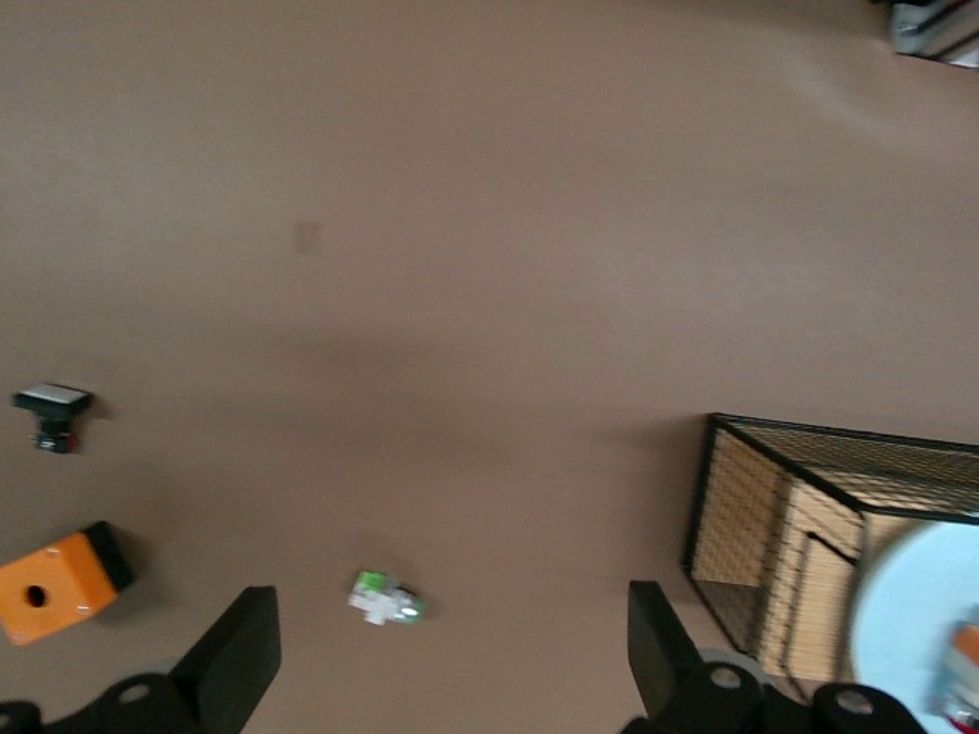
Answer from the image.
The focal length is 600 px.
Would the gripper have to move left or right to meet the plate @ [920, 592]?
right
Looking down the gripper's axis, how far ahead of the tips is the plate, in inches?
9.0
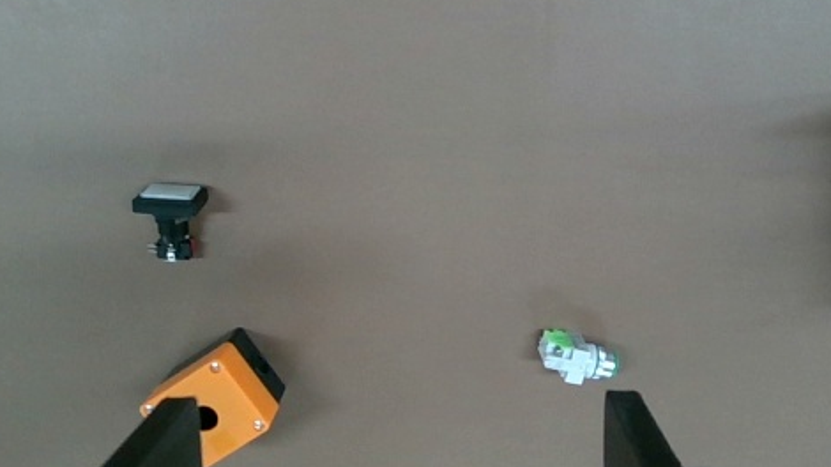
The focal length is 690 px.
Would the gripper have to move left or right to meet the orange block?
left
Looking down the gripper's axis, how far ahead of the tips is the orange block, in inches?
13.8
